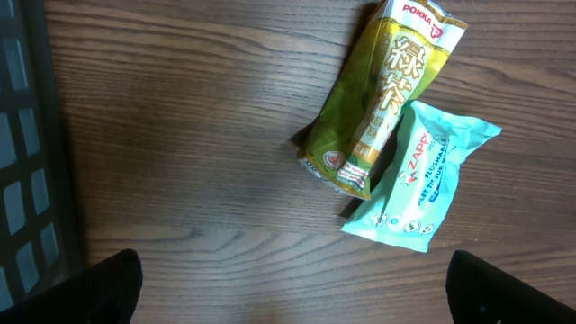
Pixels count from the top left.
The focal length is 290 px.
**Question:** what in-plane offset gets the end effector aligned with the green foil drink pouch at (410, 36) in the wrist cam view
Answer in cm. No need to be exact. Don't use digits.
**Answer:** right seven centimetres, up six centimetres

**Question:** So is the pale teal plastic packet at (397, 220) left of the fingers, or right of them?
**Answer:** right

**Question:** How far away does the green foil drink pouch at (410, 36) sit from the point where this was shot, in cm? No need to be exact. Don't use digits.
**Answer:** seventeen centimetres

